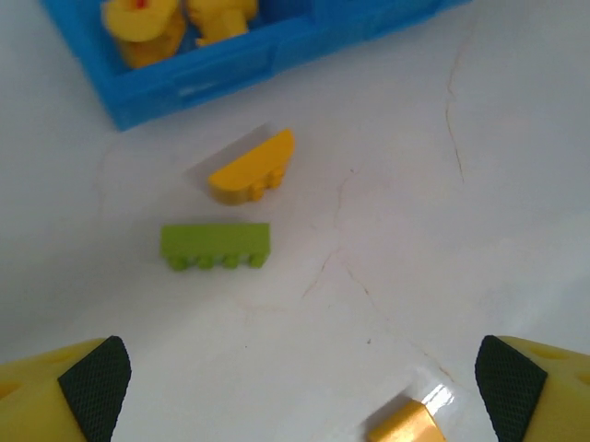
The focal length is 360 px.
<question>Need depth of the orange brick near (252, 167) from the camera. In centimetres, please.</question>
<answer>Somewhere near 22.8 centimeters.</answer>
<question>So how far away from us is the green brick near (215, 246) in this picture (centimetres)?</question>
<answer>21.1 centimeters.</answer>
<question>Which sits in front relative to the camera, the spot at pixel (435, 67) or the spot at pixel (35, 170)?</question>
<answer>It's the spot at pixel (35, 170).</answer>
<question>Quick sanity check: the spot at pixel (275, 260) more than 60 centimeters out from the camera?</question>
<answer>no</answer>
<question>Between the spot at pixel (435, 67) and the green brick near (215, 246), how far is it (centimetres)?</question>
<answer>Roughly 24.6 centimeters in a straight line.</answer>
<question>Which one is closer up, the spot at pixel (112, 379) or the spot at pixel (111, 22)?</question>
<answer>The spot at pixel (112, 379) is closest.</answer>
